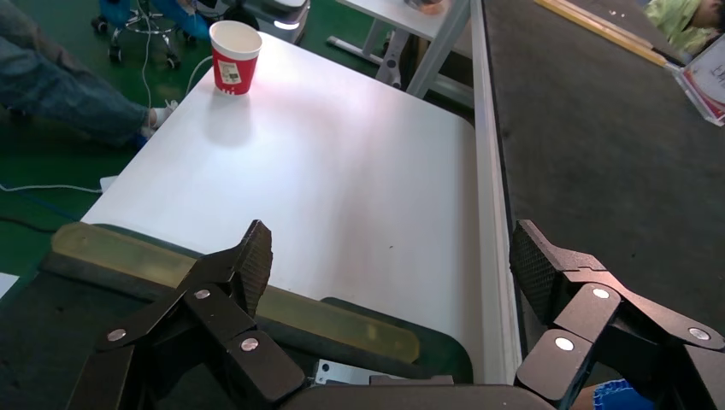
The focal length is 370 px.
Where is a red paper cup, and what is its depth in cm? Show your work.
Position in the image: (234, 51)
Edges: (212, 58), (257, 58)
Size in pixels = 257 - 212 = 45 px
Actual size ≈ 7.7 cm
Depth = focal length * actual size / size in pixels = 370 * 7.7 / 45 = 63.3 cm
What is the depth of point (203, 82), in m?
0.695
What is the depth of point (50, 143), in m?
1.419
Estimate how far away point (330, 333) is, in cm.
43.5
